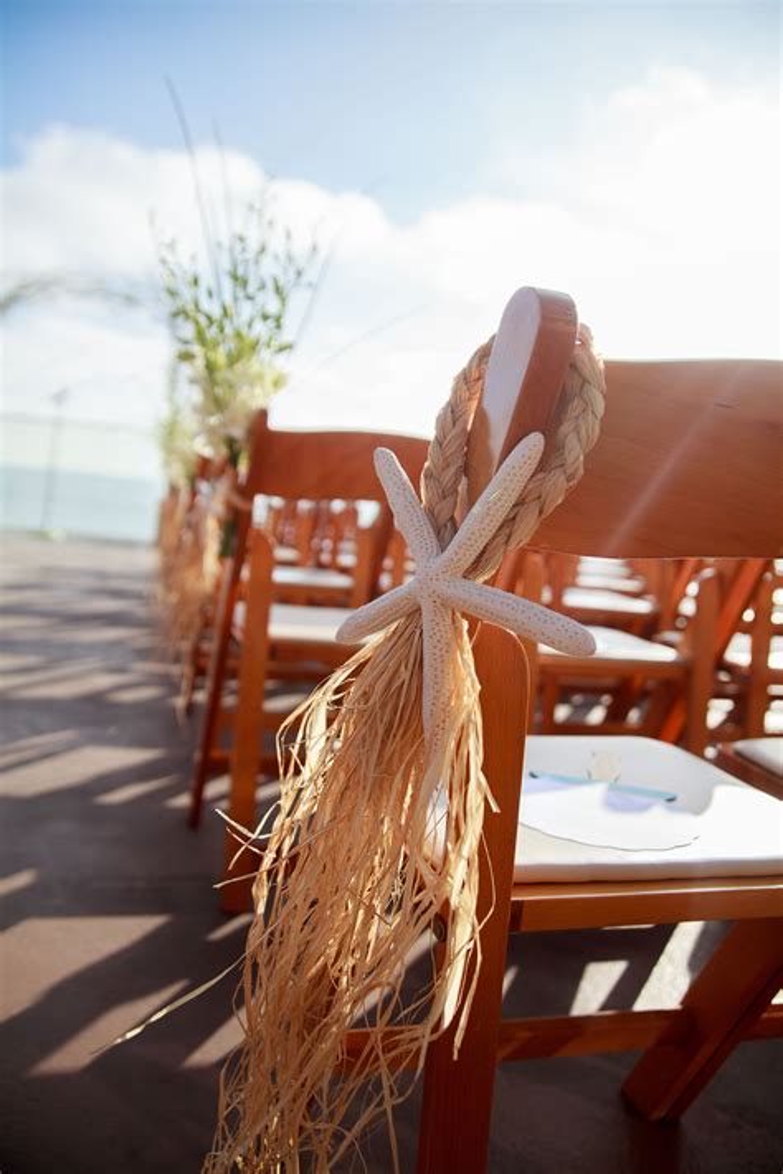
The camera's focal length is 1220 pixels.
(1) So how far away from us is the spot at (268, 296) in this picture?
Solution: around 2.33 metres
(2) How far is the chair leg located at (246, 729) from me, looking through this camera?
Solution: around 1.93 metres
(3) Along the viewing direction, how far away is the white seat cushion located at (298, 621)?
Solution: around 2.21 metres
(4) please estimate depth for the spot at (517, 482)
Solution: around 0.93 metres
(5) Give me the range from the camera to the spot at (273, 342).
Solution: around 2.39 metres
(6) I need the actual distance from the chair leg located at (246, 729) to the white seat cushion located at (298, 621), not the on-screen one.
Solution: around 0.33 metres
